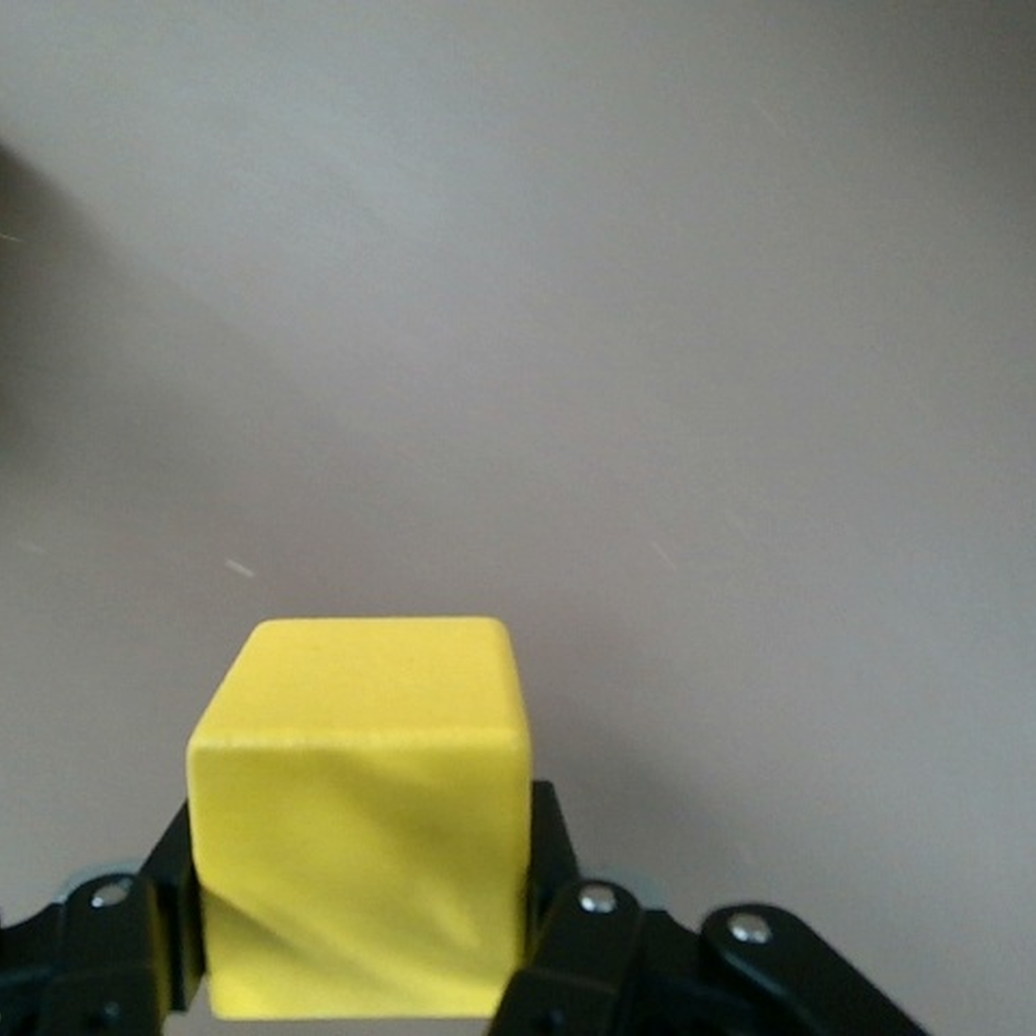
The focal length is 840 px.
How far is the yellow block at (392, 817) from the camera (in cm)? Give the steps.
True size ≈ 5.1 cm
Opposite edges: (193, 820), (528, 815)
Size in pixels = √((528 - 193)² + (820 - 815)²) = 335 px
Distance = focal length · true size / size in pixels = 840 · 5.1 / 335 = 12.8 cm
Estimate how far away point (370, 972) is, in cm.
13.0
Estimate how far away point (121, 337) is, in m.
0.384
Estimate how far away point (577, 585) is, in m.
0.377
